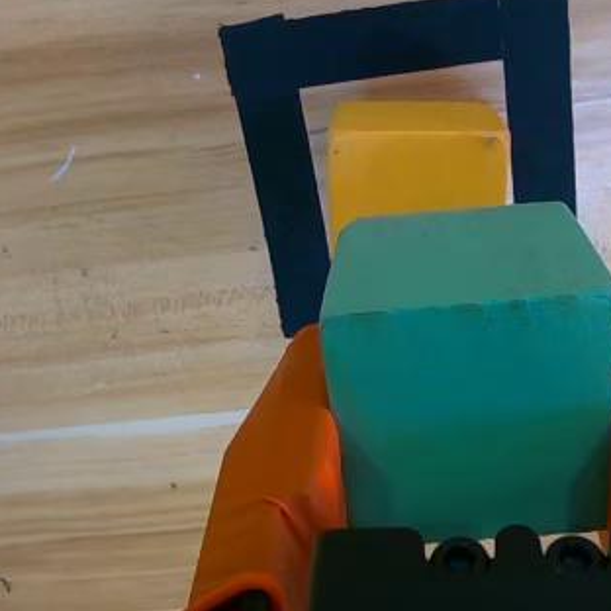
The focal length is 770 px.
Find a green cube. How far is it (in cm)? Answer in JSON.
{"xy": [472, 365], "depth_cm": 10.9}
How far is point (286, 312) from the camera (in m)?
0.264
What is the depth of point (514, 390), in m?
0.111
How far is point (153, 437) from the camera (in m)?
0.285
